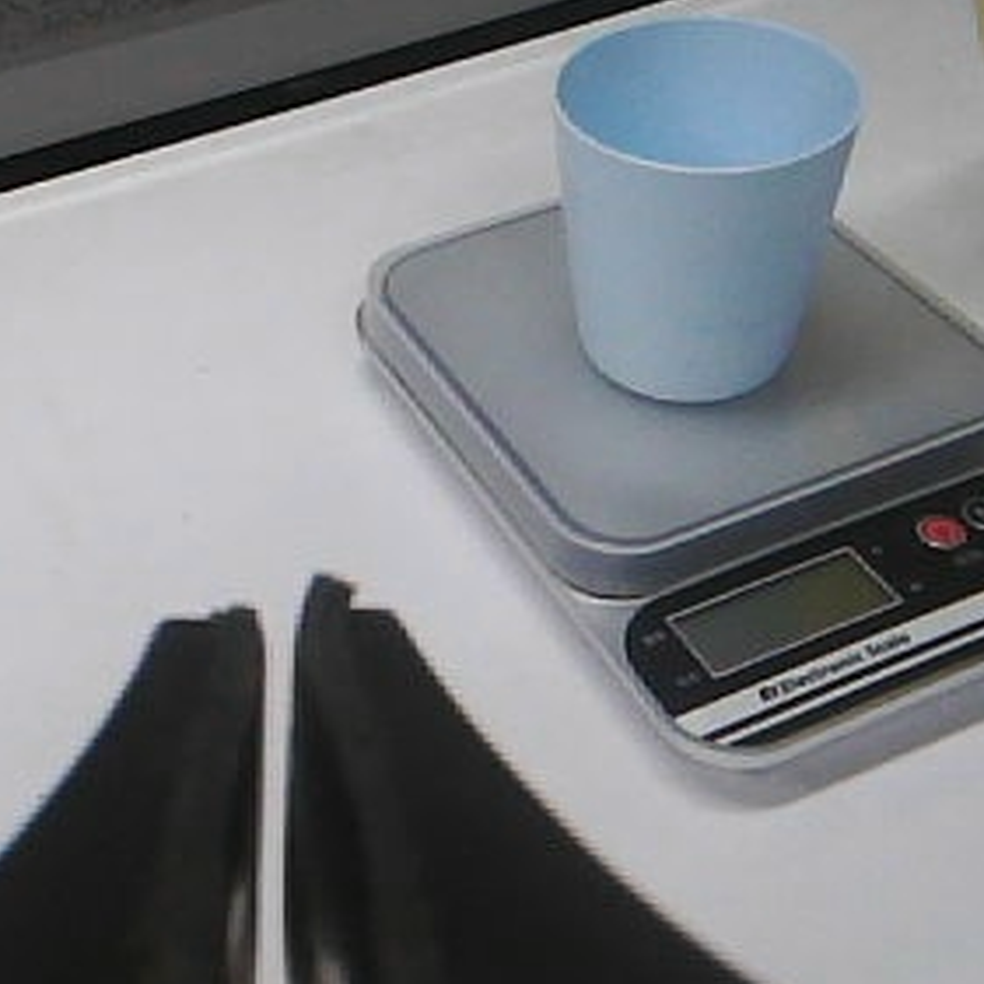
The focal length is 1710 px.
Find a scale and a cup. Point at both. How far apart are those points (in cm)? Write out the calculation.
Scale: at (831, 565), depth ≈ 43.3 cm
Cup: at (705, 134), depth ≈ 46.4 cm
Difference in the image plane ≈ 11.4 cm
Depth difference = 46.4 - 43.3 = 3.1 cm
Total distance = √(difference in the image plane² + depth difference²) = √(11.4² + 3.1²) = 11.8 cm
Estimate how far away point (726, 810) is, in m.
0.402
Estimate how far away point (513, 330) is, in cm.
49.3
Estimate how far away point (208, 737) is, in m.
0.098
